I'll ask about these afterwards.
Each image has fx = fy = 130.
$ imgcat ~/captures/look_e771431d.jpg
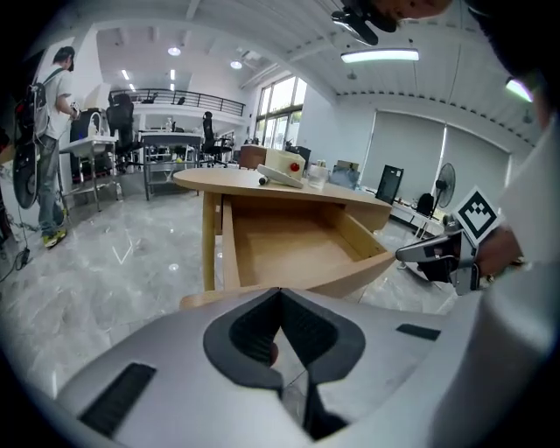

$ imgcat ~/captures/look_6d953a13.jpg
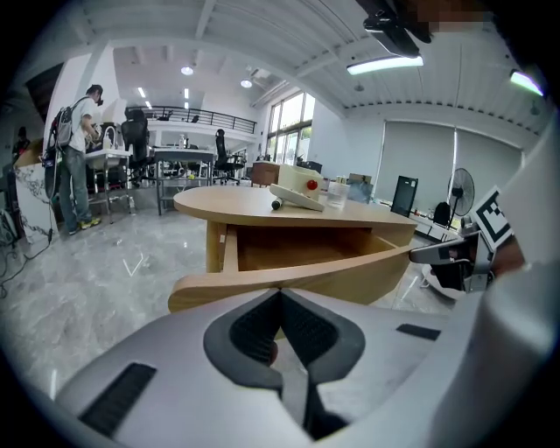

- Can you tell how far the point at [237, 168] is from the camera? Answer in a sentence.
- The distance from the camera to the point at [237, 168] is 268.4cm.
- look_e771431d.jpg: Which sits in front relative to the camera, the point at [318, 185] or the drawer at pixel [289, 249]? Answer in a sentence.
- Of the drawer at pixel [289, 249] and the point at [318, 185], the one nearer the lens is the drawer at pixel [289, 249].
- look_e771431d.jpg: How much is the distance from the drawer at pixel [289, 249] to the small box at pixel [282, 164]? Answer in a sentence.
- Between the drawer at pixel [289, 249] and the small box at pixel [282, 164], the distance is 27.8cm.
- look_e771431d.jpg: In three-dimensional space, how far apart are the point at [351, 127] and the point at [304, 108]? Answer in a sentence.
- The point at [351, 127] and the point at [304, 108] sit about 182.3cm from each other.
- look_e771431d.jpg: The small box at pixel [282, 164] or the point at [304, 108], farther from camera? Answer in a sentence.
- Checking the small box at pixel [282, 164] against the point at [304, 108], the farther from the camera turns out to be the point at [304, 108].
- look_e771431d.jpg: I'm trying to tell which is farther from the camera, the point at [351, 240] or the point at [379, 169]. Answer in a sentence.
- Measured from the camera, the farther of the point at [351, 240] and the point at [379, 169] is the point at [379, 169].
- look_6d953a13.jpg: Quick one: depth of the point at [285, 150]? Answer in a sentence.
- The z-distance from the camera to the point at [285, 150] is 552.8cm.
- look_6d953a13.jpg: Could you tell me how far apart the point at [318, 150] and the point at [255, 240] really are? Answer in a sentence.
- The Euclidean distance from the point at [318, 150] to the point at [255, 240] measures 453.0cm.
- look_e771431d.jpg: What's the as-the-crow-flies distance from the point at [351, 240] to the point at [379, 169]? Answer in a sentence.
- Measured in 3D, the distance from the point at [351, 240] to the point at [379, 169] is 361.4cm.
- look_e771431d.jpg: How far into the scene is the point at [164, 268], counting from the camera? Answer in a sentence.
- The depth of the point at [164, 268] is 52.3cm.
